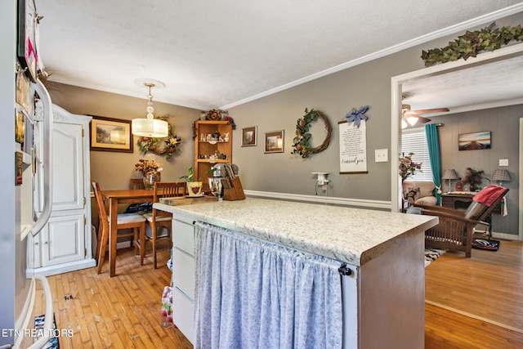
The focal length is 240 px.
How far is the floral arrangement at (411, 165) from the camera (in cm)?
315.4
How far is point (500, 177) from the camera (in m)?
4.207
